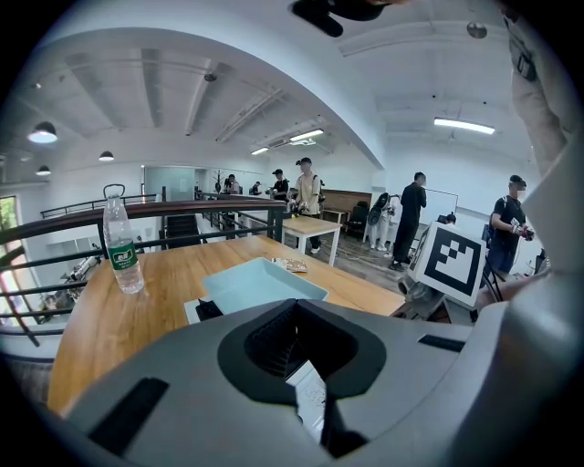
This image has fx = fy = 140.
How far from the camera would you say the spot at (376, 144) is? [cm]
242.4

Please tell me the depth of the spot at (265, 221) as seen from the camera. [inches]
56.1

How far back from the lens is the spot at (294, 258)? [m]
0.679

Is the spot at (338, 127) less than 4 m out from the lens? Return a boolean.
true

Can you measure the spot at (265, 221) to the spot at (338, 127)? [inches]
66.0

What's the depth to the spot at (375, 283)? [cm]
175.5

